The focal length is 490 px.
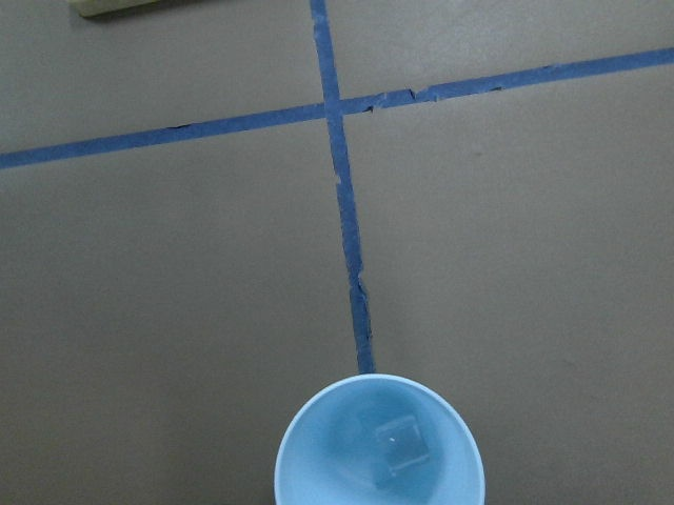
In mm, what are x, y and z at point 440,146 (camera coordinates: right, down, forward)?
(60, -61, 286)

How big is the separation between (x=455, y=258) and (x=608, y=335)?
90 millimetres

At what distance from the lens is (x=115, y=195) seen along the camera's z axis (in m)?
0.295

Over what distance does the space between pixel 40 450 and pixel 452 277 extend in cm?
25.1

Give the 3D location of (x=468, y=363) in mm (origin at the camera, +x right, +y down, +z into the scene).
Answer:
(70, 61, 264)

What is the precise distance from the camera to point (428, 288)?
0.273 m

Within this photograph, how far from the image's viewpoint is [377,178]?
28.5 centimetres

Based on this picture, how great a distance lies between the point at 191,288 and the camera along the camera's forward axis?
0.282 meters

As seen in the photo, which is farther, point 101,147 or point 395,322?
point 101,147

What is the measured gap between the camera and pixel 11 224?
0.297 metres

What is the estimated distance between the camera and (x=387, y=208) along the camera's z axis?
0.282 m

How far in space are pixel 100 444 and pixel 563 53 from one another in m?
0.350

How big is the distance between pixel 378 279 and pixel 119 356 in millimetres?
155

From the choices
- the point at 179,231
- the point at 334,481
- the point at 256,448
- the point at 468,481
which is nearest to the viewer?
the point at 468,481

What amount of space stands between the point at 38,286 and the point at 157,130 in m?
0.117

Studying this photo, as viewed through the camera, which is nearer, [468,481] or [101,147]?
[468,481]

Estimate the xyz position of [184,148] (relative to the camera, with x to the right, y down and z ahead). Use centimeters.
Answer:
(-9.4, -6.2, 29.7)

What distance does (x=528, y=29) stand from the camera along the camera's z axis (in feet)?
0.964

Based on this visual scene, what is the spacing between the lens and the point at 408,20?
0.300m

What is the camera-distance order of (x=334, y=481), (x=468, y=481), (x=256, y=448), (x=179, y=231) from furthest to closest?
(x=179, y=231) > (x=256, y=448) > (x=334, y=481) > (x=468, y=481)

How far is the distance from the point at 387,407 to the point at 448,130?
16.1 centimetres

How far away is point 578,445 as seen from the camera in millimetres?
253
